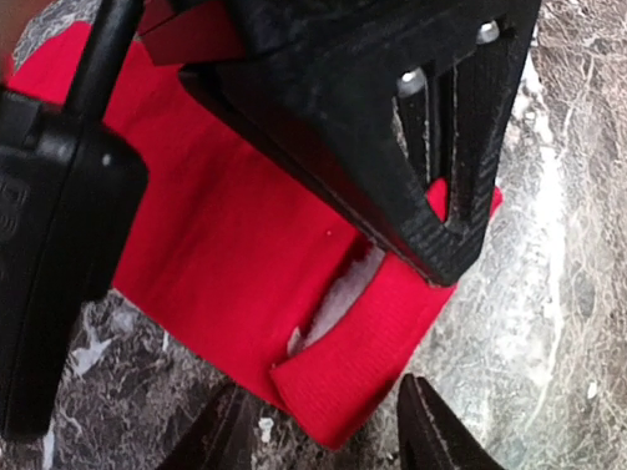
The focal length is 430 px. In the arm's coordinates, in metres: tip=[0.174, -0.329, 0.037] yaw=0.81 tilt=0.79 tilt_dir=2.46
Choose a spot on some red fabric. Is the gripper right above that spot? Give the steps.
Red fabric: at (234, 254)
Where the gripper would land: (325, 392)
Gap right in the picture ≈ -0.028 m
Gap up in the picture ≈ 0.038 m
Picture right, in the arm's axes = (cos(yaw), sin(yaw)) = (cos(0.81), sin(0.81)) = (0.689, 0.724)
Picture up, in the arm's axes = (-sin(yaw), cos(yaw)) = (-0.724, 0.689)
Move = gap right × picture right + gap up × picture up = -0.028 × (0.689, 0.724) + 0.038 × (-0.724, 0.689) = (-0.047, 0.006) m
New position = tip + move = (0.174, -0.329) + (-0.047, 0.006) = (0.127, -0.323) m
Length of the move = √((-0.047)² + 0.006²) = 0.047 m
Lined up (within 0.02 m)? 0.047 ≥ 0.02, so no
